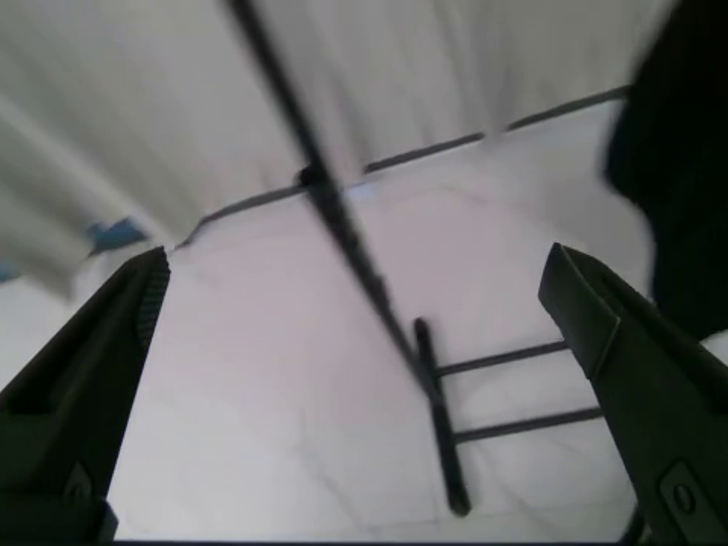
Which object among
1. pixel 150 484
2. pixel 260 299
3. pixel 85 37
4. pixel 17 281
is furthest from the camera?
pixel 17 281

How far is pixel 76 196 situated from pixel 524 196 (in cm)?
124.8

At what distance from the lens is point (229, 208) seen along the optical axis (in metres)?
1.521

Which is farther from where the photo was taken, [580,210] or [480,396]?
[580,210]

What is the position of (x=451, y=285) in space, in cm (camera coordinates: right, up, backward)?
(20.8, -3.1, -121.7)

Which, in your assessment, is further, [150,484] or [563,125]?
[563,125]

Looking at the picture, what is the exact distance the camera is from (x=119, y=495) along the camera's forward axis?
1.149m

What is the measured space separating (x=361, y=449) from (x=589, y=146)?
935 mm

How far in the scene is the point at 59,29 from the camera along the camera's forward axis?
0.975 meters

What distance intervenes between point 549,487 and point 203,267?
105.5cm

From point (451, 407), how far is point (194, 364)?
2.222 ft

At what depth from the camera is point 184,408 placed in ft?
4.059

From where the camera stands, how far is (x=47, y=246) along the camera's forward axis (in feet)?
4.326

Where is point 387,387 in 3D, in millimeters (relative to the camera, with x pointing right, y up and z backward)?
(52, -260, -1129)

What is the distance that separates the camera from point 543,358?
1.073 m

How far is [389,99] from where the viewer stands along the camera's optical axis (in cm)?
131.4

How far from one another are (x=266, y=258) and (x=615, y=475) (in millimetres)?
966

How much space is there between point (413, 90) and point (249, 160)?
1.631 feet

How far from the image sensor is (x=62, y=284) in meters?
1.435

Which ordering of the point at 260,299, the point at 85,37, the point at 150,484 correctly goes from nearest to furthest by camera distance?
the point at 85,37, the point at 150,484, the point at 260,299

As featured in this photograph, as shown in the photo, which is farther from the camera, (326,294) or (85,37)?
(326,294)

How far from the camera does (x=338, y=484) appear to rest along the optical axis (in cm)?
105.1

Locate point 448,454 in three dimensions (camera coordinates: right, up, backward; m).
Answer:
(0.164, -0.357, -0.989)
